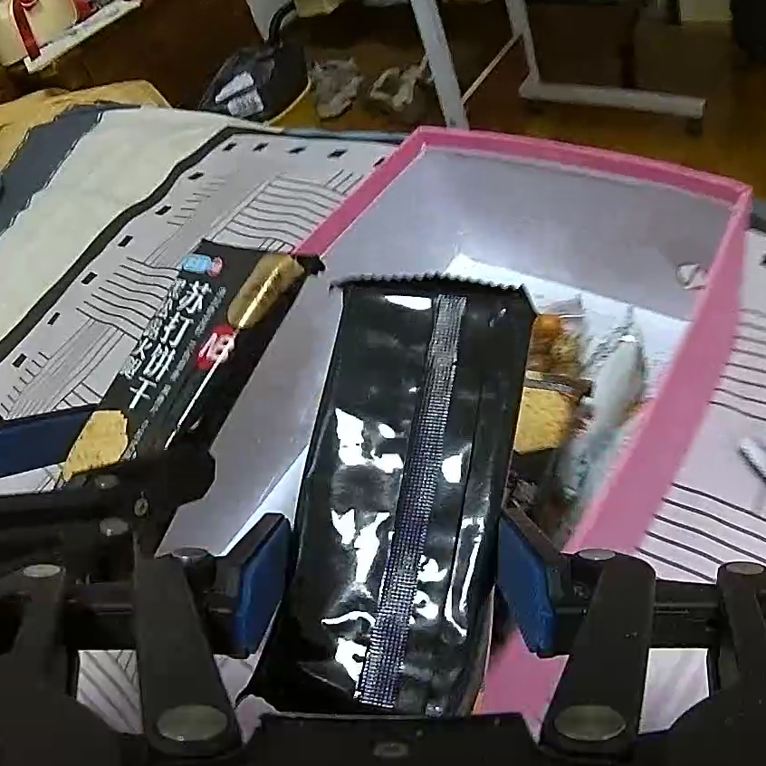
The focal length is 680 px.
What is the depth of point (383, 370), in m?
0.143
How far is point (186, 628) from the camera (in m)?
0.076
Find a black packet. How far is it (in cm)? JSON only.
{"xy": [381, 624], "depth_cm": 12.5}
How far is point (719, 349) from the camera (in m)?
0.311
